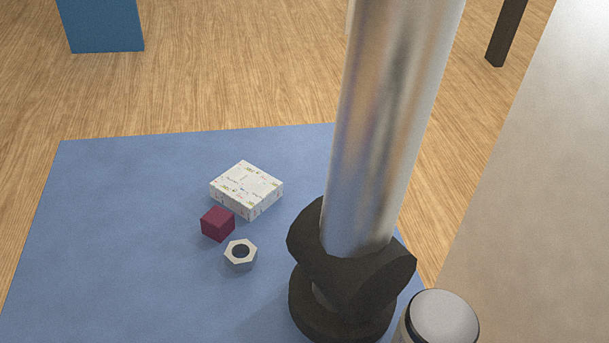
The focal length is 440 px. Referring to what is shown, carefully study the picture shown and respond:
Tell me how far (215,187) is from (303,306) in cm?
23.7

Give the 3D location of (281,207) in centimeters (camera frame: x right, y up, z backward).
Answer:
(-3.5, -5.4, -67.4)

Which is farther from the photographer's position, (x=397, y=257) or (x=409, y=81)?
(x=397, y=257)

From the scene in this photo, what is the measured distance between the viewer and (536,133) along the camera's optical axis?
2.831 ft

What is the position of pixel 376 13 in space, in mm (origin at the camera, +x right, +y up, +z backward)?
(48, 103, -291)

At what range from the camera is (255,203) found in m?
0.637

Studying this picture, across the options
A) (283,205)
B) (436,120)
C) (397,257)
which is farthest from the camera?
(436,120)

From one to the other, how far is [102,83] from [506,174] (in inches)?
89.26

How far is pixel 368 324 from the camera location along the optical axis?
1.630ft

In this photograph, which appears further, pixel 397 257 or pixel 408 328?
pixel 397 257

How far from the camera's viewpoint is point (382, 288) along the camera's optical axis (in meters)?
0.458

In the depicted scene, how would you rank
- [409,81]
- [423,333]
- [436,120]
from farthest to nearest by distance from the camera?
1. [436,120]
2. [423,333]
3. [409,81]

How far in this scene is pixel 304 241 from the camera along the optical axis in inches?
18.67

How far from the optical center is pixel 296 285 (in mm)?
529

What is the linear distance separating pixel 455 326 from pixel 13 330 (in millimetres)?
479

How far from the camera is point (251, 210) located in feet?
2.078

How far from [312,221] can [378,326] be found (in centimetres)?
14.3

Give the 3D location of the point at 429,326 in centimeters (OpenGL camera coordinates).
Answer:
(10.9, -13.5, -38.6)

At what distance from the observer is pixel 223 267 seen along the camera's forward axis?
1.921 ft

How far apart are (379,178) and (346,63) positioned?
0.323ft

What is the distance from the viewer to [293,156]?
2.517ft

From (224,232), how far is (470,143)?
1.943m
